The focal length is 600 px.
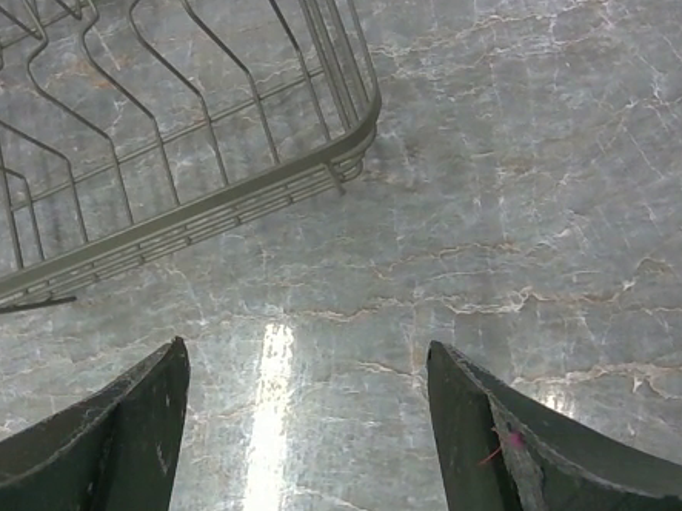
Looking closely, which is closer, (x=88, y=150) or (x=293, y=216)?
(x=293, y=216)

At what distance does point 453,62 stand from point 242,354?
0.642ft

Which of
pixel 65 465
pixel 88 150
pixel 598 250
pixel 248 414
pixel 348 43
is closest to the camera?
pixel 65 465

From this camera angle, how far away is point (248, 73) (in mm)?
340

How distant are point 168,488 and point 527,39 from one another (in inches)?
11.44

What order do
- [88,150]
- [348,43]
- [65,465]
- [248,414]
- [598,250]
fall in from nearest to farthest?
[65,465] < [598,250] < [248,414] < [348,43] < [88,150]

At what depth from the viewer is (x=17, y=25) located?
39.0 centimetres

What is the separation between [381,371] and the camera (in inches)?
12.20

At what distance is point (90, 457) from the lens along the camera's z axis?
0.08m

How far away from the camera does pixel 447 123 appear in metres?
0.33

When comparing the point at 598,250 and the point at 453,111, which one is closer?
the point at 598,250

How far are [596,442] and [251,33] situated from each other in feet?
1.08

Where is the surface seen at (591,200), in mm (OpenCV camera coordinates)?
(124, -27, 303)

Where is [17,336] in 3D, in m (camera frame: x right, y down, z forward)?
(-0.200, 0.050, 0.360)

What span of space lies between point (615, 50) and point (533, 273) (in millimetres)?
122

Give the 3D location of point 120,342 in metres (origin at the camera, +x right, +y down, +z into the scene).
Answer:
(-0.129, 0.051, 0.344)

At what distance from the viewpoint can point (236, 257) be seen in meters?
0.34

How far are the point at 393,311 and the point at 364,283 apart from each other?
2.1cm

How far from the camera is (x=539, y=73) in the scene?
0.32 meters

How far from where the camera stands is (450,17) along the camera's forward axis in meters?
0.34

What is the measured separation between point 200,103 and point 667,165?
9.66 inches

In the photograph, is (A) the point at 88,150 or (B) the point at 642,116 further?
(A) the point at 88,150

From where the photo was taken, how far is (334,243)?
0.33 metres
